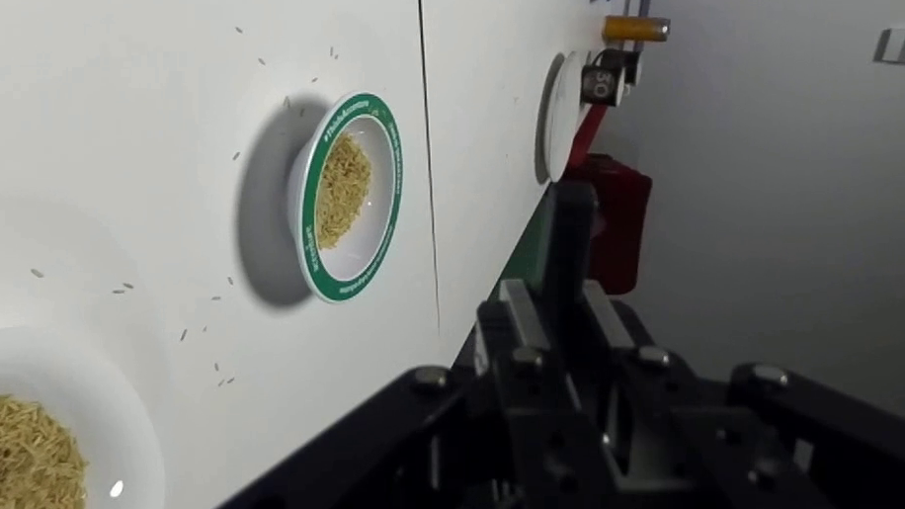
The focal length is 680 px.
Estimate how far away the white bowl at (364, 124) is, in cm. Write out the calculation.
Actual size ≈ 16.1 cm
Opposite edges: (344, 96), (344, 299)
Size in the image = 299 - 96 = 203 px
Distance = focal length × actual size / size in the image = 680 × 16.1 / 203 = 53.9 cm
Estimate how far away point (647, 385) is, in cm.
11.8
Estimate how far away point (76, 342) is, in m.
0.36
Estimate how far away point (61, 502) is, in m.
0.35
